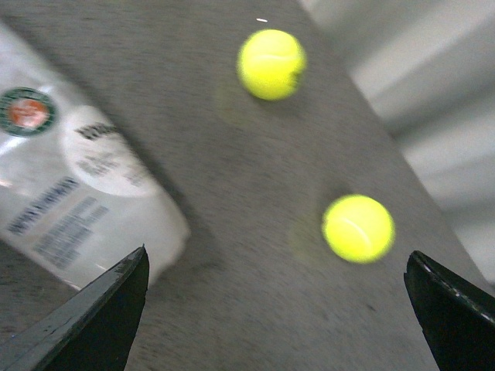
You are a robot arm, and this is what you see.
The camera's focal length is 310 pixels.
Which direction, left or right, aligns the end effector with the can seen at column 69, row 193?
left
